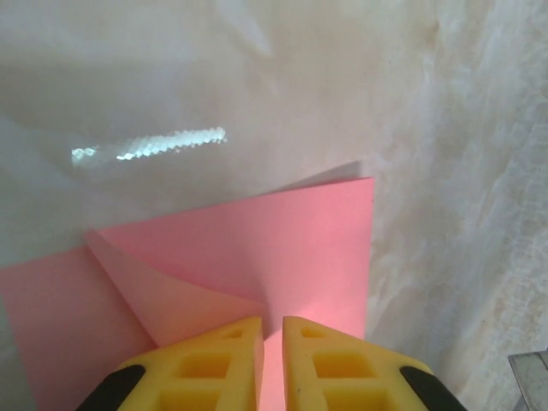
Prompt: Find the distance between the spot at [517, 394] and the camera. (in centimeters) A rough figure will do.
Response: 35

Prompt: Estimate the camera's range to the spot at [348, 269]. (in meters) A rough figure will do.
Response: 0.12

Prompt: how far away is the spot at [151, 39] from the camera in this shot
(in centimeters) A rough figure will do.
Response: 6

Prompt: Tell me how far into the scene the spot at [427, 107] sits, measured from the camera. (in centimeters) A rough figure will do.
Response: 13

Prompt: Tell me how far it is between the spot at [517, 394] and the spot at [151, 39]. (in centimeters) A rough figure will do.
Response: 46

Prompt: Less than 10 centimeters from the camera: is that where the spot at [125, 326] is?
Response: yes

